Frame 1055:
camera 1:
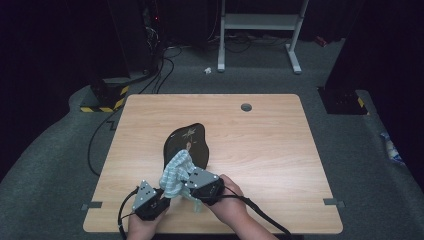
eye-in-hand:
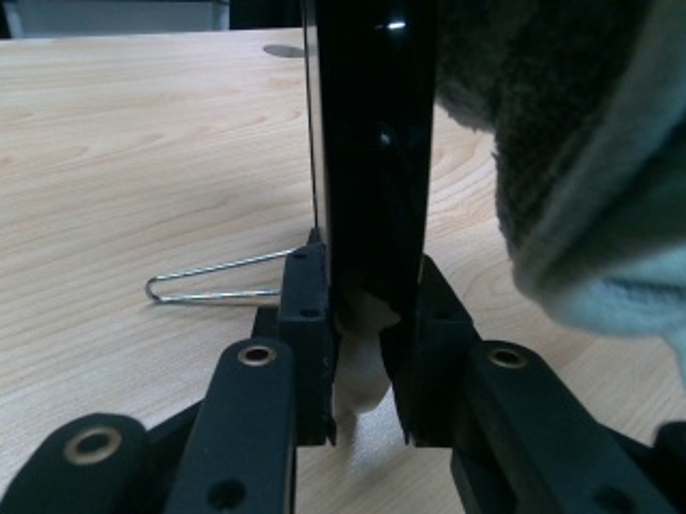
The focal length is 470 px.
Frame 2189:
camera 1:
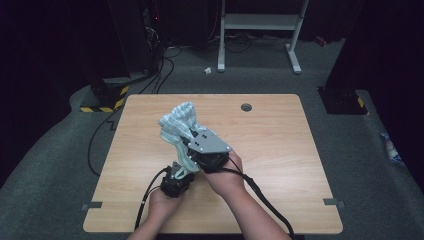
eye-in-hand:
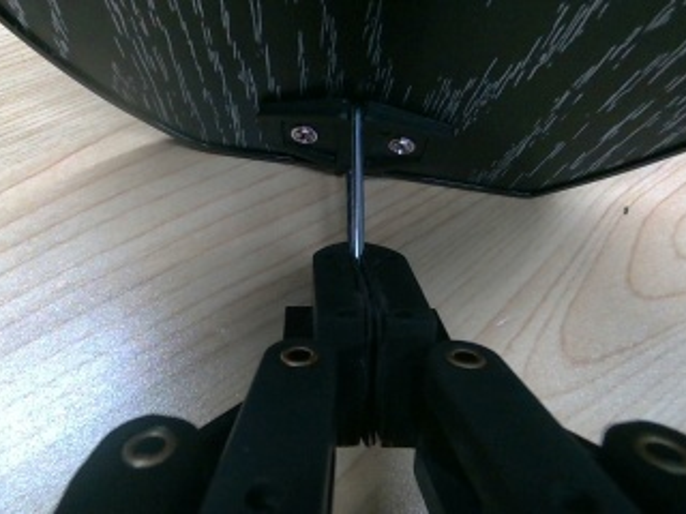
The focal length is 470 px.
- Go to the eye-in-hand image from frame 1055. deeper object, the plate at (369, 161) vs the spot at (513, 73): spot at (513, 73)
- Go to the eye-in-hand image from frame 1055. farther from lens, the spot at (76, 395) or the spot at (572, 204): spot at (76, 395)
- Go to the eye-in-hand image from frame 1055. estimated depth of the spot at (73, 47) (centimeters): 41
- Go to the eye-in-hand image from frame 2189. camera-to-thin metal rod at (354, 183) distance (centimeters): 10
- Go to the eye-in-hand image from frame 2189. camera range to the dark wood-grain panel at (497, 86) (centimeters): 8
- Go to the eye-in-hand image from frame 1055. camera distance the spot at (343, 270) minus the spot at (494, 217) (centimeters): -22
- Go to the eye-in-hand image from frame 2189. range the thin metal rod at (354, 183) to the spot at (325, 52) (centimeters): 3
